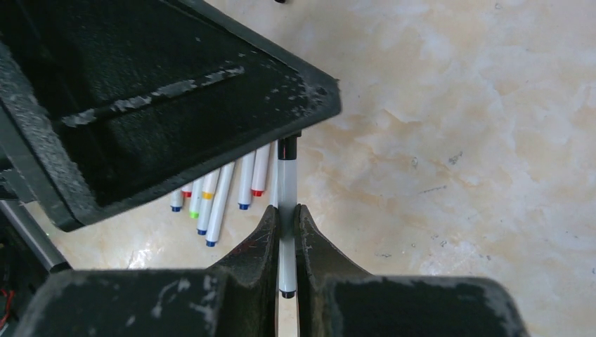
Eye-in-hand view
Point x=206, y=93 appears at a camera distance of 8.6 cm.
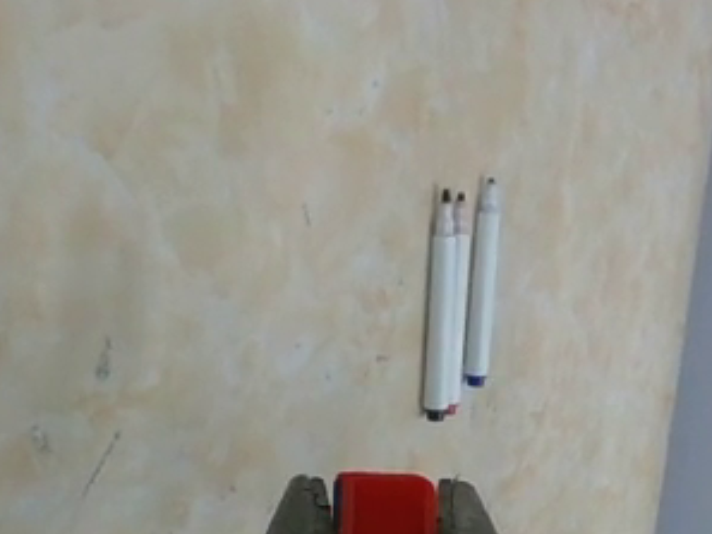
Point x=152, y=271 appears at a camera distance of 26.2 cm.
